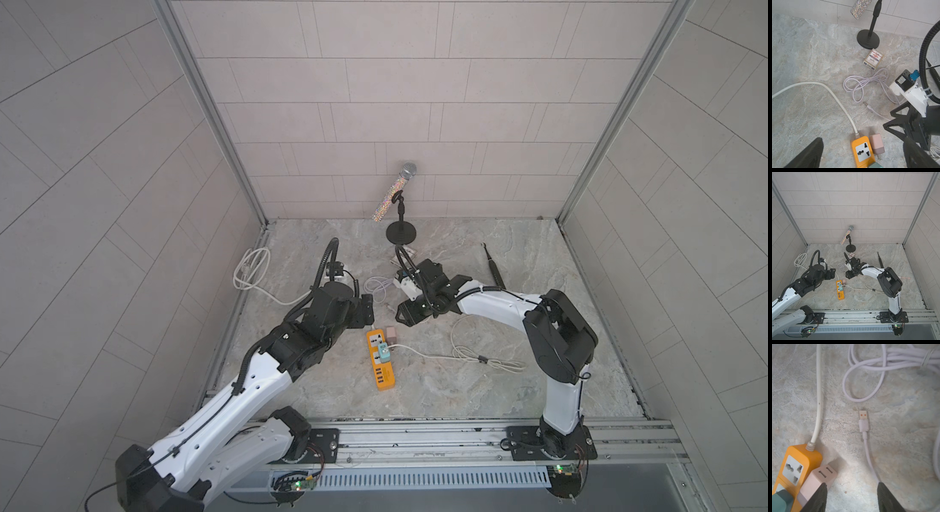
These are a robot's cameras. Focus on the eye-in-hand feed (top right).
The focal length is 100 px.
* **horizontal and vertical gripper correction for the microphone @ <862, 6> (millimetres):** left: 5; up: 163
* **range to the card box @ <873, 58> from gripper tips (millimetres):** 348
* **TCP approach offset of the microphone @ <862, 6> (millimetres):** 331
